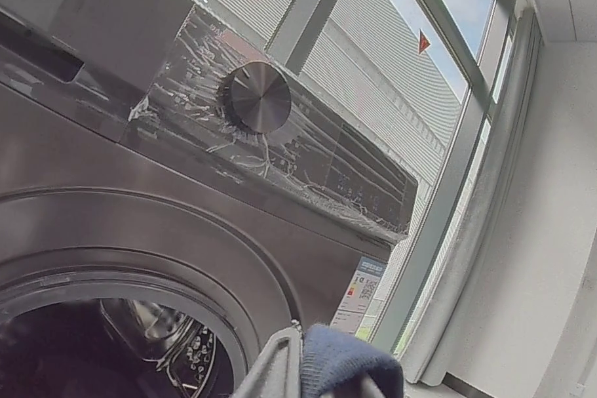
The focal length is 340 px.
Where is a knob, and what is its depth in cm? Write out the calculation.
Pixel: (258, 99)
Opposite edges: (229, 72), (284, 127)
Apparent size = √((284 - 229)² + (127 - 72)²) = 78 px
Real size ≈ 6.3 cm
Depth = focal length · real size / apparent size = 340 · 6.3 / 78 = 27.5 cm
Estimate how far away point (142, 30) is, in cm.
21.6
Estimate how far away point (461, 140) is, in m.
2.14
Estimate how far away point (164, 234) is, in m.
0.26
